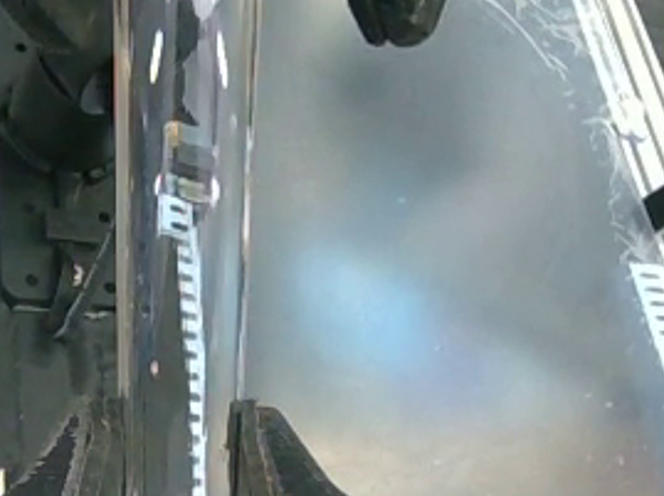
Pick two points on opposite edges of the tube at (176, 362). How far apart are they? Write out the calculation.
Real span ≈ 1.8 cm
Endpoints: (120, 362), (241, 364)
Span in the image = √((241 - 120)² + (364 - 362)²) = 121 px
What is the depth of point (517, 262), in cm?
63.5
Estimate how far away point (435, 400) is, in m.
0.552
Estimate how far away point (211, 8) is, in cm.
12.4
